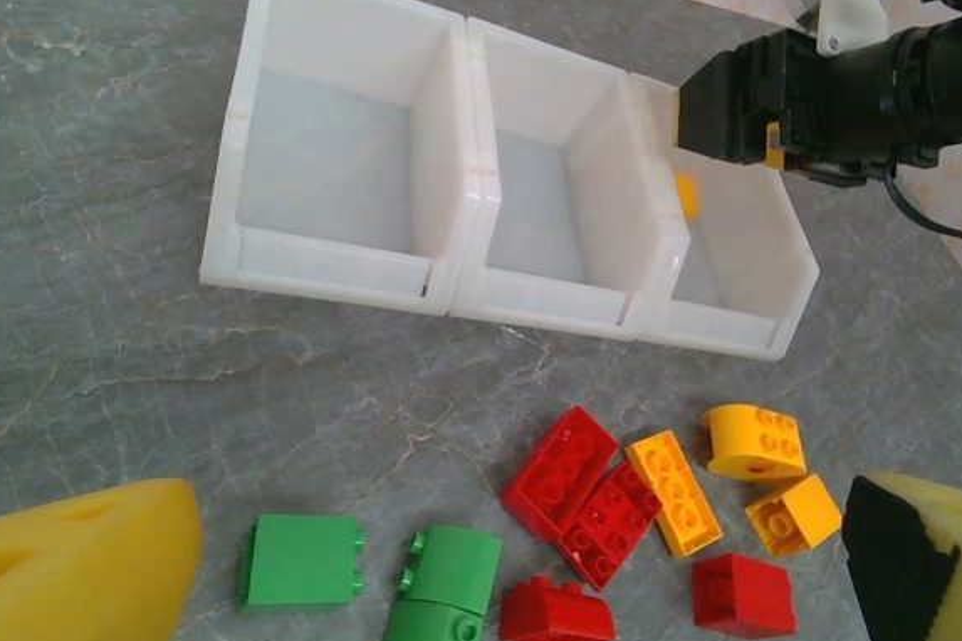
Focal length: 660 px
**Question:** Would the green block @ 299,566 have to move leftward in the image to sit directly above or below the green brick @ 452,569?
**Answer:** no

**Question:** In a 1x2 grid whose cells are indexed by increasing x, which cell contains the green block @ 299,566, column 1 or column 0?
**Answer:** column 0

